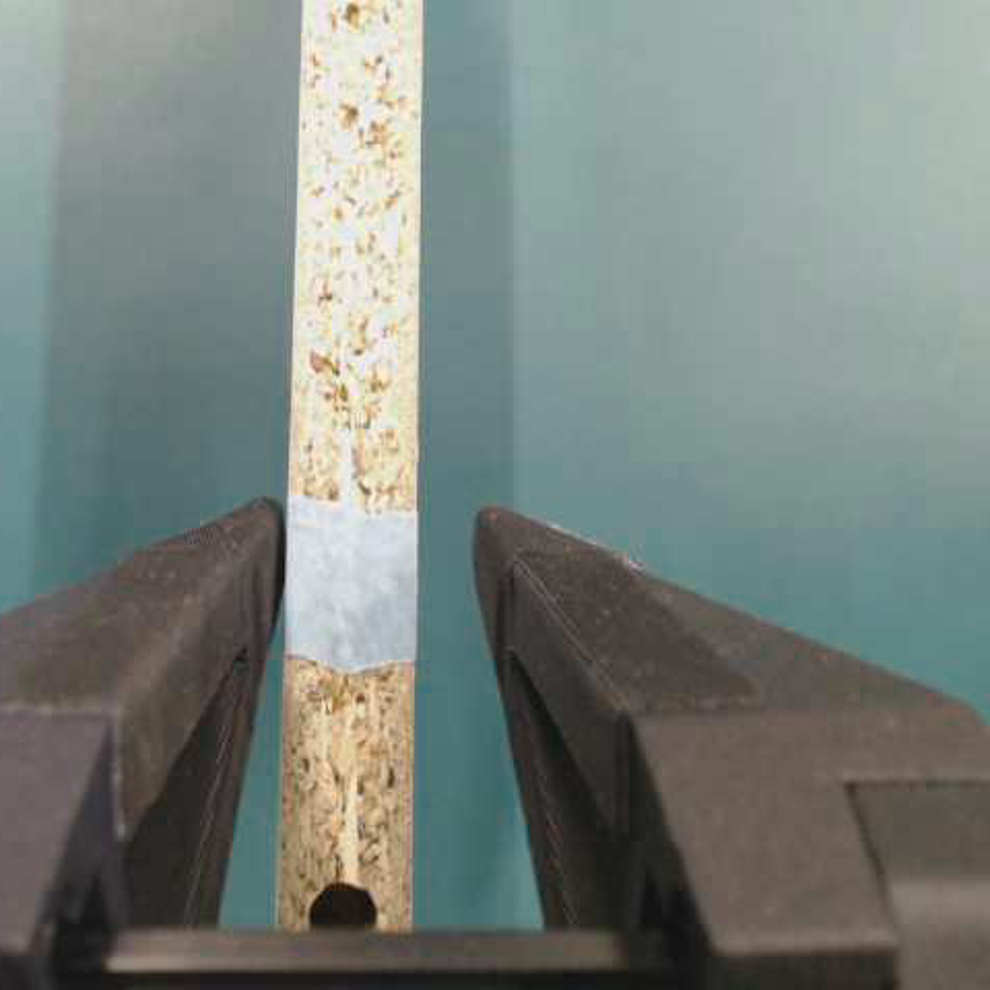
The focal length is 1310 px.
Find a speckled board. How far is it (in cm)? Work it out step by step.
Pixel: (353, 465)
Opposite edges: (289, 463), (417, 465)
Apparent size = √((417 − 289)² + (465 − 463)²) = 128 px
Physical size ≈ 1.5 cm
Distance = focal length × physical size ÷ apparent size = 1310 × 1.5 ÷ 128 = 15.4 cm
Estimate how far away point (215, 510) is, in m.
0.198
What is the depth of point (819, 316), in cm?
20.7
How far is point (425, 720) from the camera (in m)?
0.194
